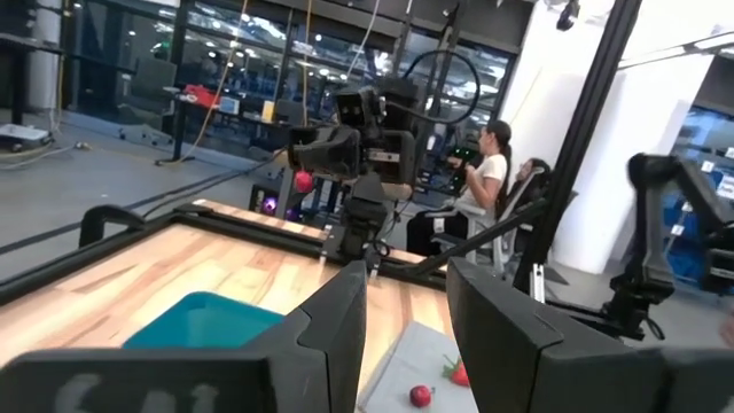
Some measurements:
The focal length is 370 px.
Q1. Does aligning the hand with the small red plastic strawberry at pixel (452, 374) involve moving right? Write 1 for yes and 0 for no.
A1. 1

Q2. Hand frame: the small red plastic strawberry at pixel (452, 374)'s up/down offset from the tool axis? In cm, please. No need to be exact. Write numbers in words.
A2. Down: thirty-two centimetres.

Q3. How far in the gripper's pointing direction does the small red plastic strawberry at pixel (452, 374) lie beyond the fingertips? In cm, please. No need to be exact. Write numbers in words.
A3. Twenty-nine centimetres.

